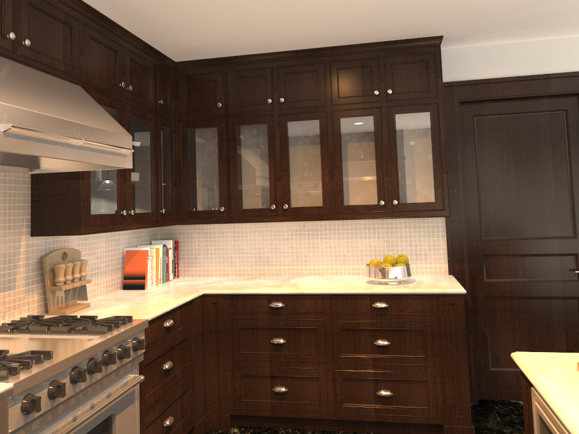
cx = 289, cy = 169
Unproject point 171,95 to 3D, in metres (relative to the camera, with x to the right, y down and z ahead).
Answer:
(-0.89, -0.57, 3.79)

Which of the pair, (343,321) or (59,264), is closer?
(59,264)

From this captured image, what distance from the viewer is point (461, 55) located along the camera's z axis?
3736 mm

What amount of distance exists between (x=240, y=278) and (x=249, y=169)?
2.79ft

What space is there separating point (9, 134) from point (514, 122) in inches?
131

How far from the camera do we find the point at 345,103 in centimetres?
358

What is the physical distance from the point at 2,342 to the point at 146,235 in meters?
1.78

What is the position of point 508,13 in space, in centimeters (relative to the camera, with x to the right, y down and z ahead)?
(136, -97, 310)

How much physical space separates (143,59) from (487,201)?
8.76 feet

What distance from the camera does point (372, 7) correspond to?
2.92m

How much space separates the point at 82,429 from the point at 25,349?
40 centimetres

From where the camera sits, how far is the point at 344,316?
3183 millimetres

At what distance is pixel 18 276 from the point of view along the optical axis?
2.56 metres

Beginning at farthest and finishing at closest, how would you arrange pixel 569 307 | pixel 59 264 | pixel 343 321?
pixel 569 307 > pixel 343 321 > pixel 59 264

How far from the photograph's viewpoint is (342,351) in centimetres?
318

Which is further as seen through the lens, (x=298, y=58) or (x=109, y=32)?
(x=298, y=58)

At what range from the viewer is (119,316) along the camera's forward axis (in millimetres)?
2451

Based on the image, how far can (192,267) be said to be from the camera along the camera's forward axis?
4.04 metres

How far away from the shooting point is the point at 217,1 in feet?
9.05

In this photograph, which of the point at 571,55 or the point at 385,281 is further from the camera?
the point at 571,55

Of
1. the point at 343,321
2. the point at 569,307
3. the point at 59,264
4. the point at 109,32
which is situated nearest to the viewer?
the point at 59,264

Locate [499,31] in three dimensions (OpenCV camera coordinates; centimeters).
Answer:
(144, -95, 343)

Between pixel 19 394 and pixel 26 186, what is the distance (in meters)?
1.29
